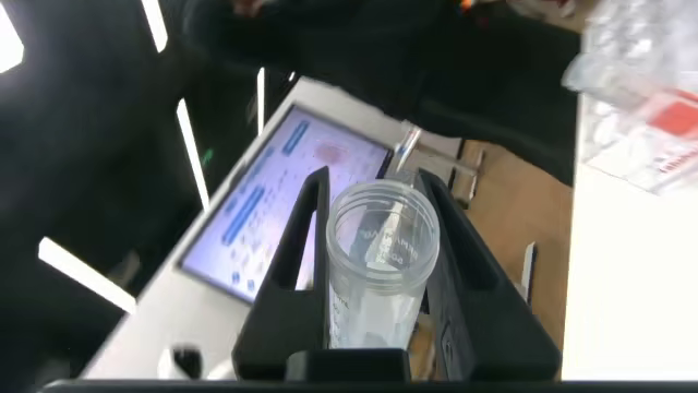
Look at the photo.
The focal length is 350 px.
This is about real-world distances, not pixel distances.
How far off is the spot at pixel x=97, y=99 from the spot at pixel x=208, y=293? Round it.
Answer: I'd say 214 cm.
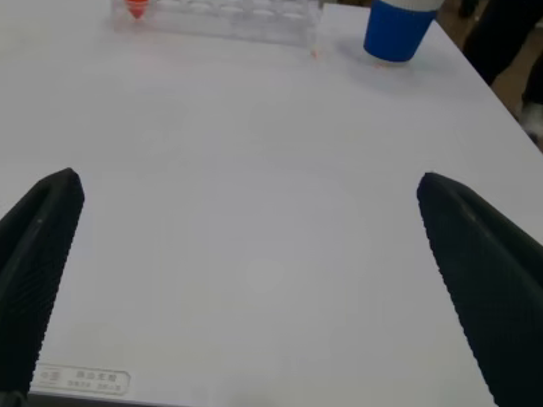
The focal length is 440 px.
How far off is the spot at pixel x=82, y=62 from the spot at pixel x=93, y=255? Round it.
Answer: I'd say 26 cm.
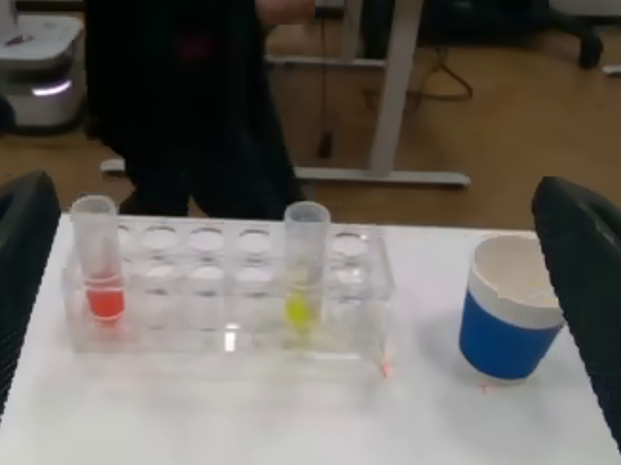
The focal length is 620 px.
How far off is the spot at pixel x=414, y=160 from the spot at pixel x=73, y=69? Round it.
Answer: I'd say 125 cm.
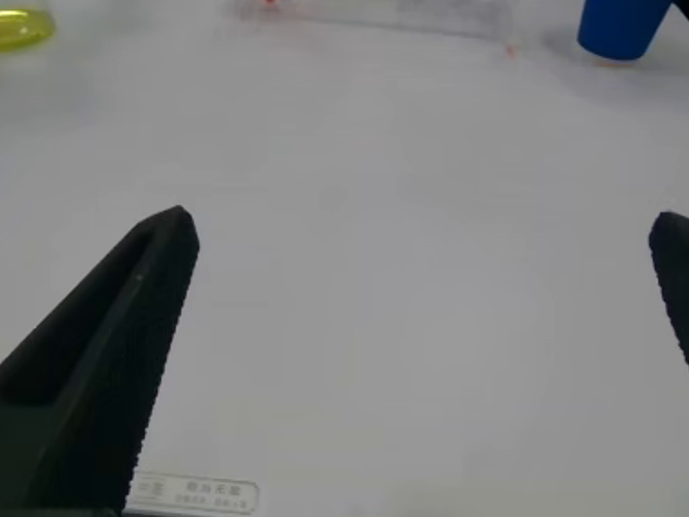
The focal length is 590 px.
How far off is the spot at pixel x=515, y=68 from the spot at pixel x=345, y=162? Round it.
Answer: I'd say 20 cm.
